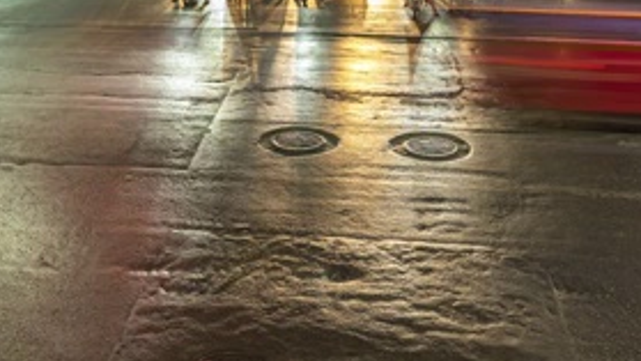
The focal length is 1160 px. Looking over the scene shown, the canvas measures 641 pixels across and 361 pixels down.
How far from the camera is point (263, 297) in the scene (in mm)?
11184

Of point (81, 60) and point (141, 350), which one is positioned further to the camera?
point (81, 60)

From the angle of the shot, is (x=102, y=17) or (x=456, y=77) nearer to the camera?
(x=456, y=77)

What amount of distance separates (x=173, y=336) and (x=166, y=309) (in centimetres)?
55

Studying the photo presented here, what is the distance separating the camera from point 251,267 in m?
11.8

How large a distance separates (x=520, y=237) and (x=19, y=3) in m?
16.5

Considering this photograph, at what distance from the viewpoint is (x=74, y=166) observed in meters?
14.7

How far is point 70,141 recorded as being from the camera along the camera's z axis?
15674 millimetres

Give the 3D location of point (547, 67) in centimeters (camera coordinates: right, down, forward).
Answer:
(386, -192, 1979)

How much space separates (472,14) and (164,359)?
15.9 metres

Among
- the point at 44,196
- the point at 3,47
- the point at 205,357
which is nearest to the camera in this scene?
the point at 205,357

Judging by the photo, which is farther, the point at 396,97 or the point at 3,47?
the point at 3,47

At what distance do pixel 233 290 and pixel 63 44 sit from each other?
11402 mm

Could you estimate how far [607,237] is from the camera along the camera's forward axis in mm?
12621

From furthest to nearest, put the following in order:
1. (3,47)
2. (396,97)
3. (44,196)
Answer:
(3,47) > (396,97) > (44,196)

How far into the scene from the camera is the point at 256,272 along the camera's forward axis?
1172cm

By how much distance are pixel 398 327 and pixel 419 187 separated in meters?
3.72

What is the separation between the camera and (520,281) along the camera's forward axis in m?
11.5

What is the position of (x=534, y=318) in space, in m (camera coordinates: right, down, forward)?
(1.95, 1.25, 10.79)

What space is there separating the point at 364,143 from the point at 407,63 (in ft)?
16.1

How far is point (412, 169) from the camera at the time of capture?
48.2 ft

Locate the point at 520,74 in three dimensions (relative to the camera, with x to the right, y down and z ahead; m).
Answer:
(3.34, -1.77, 19.47)

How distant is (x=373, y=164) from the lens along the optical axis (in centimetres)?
1484
